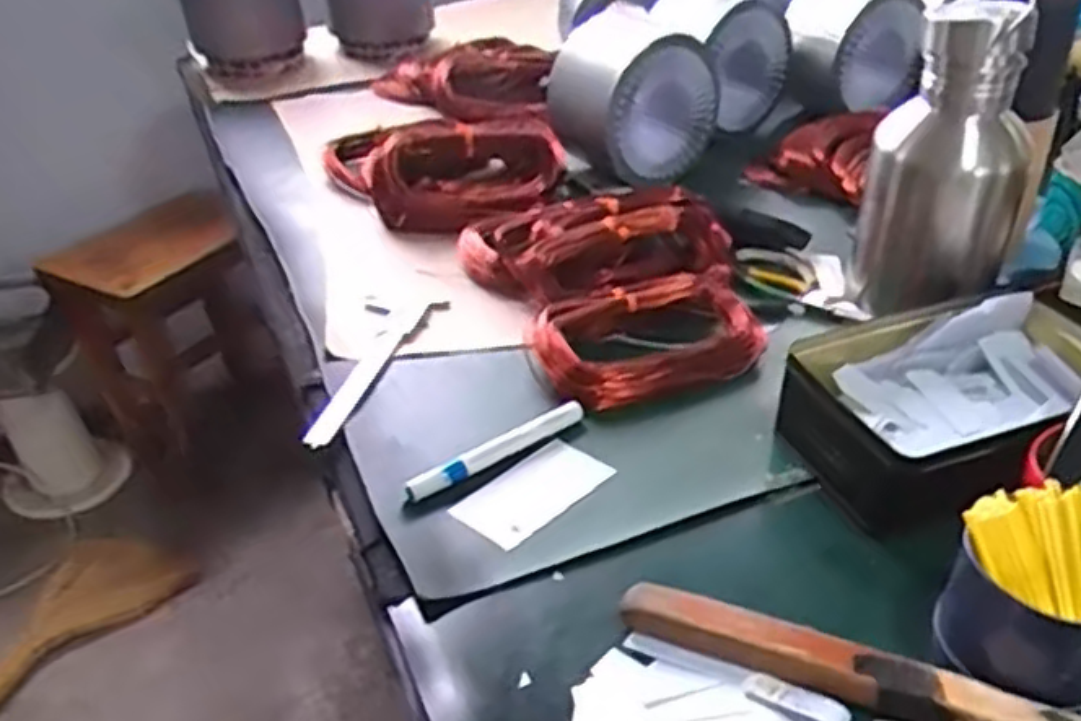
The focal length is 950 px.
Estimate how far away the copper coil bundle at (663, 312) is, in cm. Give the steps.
Opposite edges: (540, 373), (757, 317)
Actual size across the line of sight ≈ 17.9 cm
Size in pixels = √((757 − 540)² + (373 − 317)²) = 224 px
Depth = focal length × actual size ÷ size in pixels = 950 × 17.9 ÷ 224 = 75.9 cm
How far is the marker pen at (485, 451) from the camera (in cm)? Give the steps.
Opposite edges: (405, 496), (582, 408)
Actual size across the line of sight ≈ 13.8 cm
Size in pixels = √((582 − 405)² + (496 − 408)²) = 198 px
Depth = focal length × actual size ÷ size in pixels = 950 × 13.8 ÷ 198 = 66.2 cm
